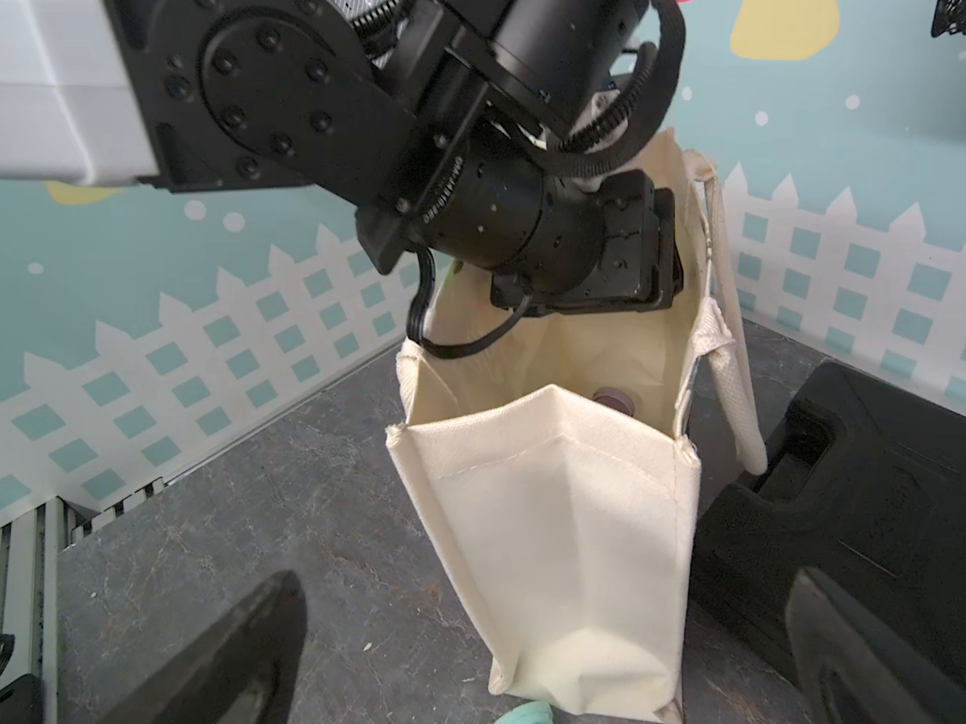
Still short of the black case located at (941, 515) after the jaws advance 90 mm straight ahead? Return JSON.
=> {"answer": true}
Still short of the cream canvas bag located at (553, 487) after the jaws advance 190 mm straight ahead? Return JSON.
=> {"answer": false}
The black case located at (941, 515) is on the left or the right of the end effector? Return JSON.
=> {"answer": "right"}
